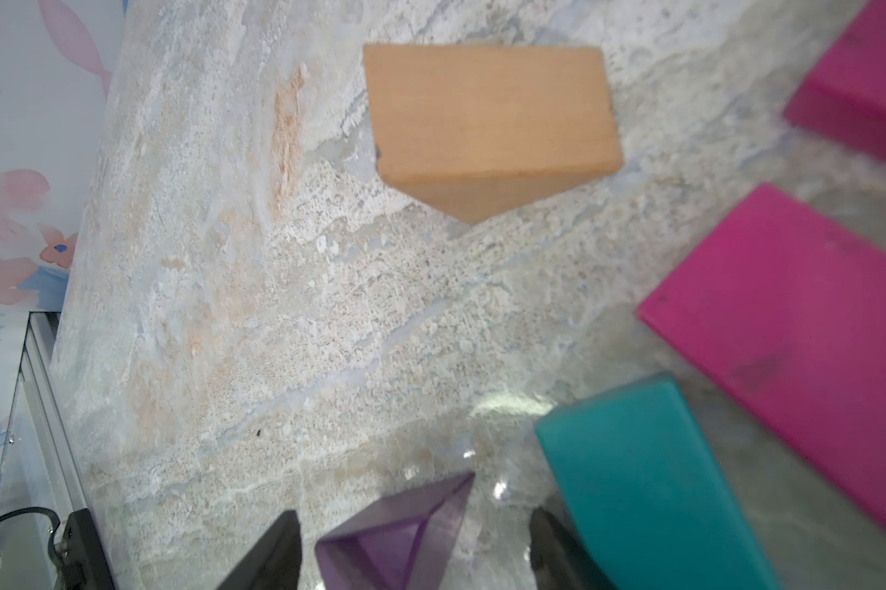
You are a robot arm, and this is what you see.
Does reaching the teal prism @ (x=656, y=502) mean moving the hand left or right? Right
